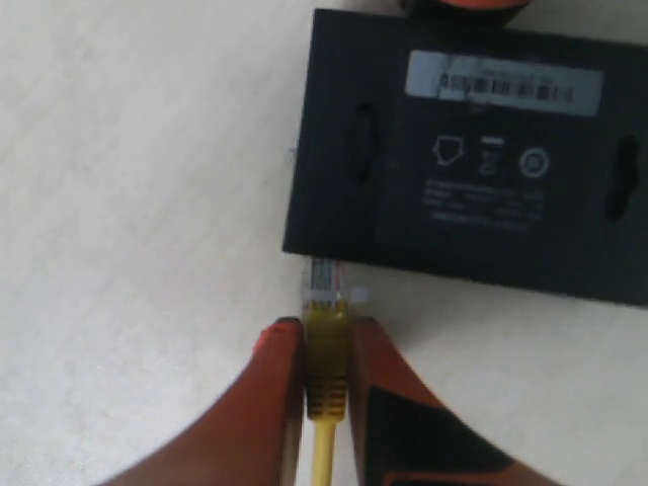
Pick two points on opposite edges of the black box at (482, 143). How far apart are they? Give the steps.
Real size ≈ 5.2 cm
Edge pixels: (464, 278), (498, 29)
Size in pixels = sqrt((498 - 464)^2 + (278 - 29)^2) = 251 px
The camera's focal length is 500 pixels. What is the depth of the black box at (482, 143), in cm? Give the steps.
Depth = focal length * real size / size in pixels = 500 * 5.2 / 251 = 10.4 cm
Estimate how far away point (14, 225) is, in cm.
13.4
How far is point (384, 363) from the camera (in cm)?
9.3
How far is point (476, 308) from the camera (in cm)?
13.4
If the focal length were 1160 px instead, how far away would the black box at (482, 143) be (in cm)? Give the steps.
Depth = focal length * real size / size in pixels = 1160 * 5.2 / 251 = 24.0 cm
